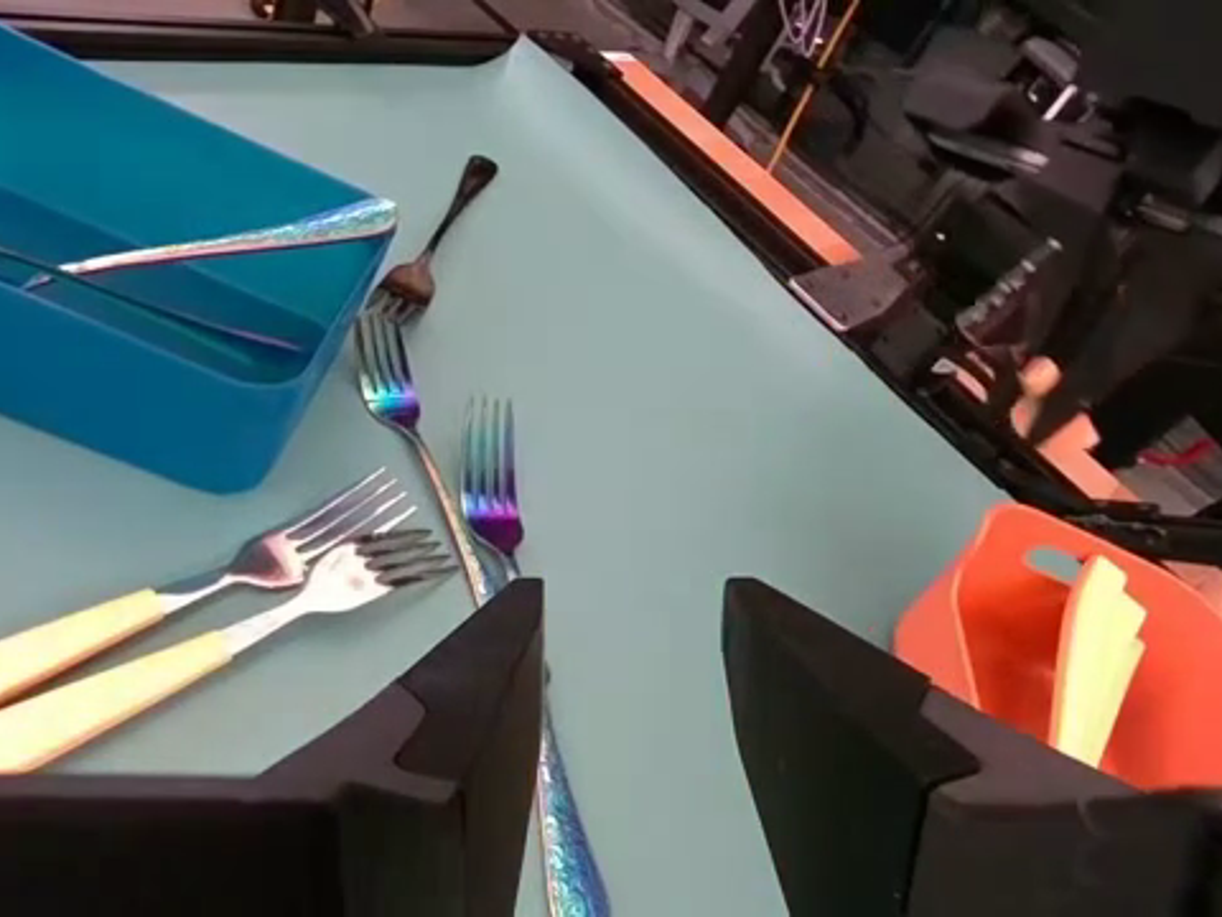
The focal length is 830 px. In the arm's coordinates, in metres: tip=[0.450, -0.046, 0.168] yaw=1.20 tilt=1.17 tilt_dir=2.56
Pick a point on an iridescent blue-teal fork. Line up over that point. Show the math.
Iridescent blue-teal fork: at (479, 497)
Spot straight below the gripper: below the picture
Error right in the picture: about 0.032 m
Error up in the picture: about 0.165 m
Picture right, in the arm's axes = (cos(yaw), sin(yaw)) = (cos(1.20), sin(1.20)) = (0.362, 0.932)
Picture up, in the arm's axes = (-sin(yaw), cos(yaw)) = (-0.932, 0.362)
Move = error right * picture right + error up * picture up = 0.032 * (0.362, 0.932) + 0.165 * (-0.932, 0.362) = (-0.142, 0.090) m
Target = tip + move = (0.450, -0.046) + (-0.142, 0.090) = (0.308, 0.044) m
Distance to move = sqrt((-0.142)^2 + 0.090^2) = 0.168 m
Lined up already (within 0.02 m)? 0.168 >= 0.02, so no
